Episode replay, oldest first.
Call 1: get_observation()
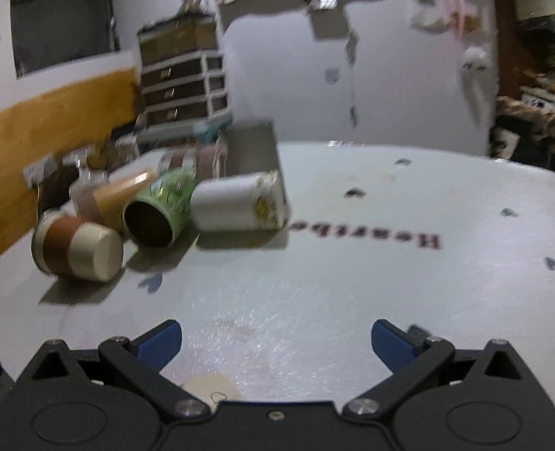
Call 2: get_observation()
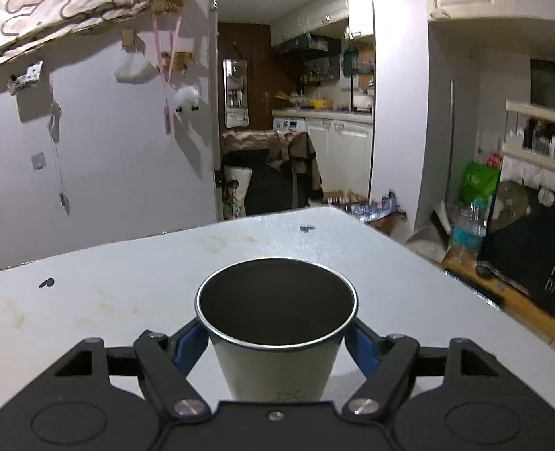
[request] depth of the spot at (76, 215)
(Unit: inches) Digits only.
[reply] 36.9
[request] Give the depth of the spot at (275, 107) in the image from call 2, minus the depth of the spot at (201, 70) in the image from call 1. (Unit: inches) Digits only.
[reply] 83.9
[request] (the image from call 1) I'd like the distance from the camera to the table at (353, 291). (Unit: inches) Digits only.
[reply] 10.0
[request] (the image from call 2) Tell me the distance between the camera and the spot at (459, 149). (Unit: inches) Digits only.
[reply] 59.2
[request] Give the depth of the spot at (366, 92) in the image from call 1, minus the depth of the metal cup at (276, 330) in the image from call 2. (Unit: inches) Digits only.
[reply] 36.8
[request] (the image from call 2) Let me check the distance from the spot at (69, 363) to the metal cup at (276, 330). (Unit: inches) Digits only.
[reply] 4.8
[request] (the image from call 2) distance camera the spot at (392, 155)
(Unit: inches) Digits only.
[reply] 65.7
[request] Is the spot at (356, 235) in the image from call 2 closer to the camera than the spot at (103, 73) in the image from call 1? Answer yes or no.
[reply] yes
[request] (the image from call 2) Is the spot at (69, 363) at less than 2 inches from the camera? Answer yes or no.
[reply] no
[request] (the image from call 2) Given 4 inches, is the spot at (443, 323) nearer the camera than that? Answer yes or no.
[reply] no
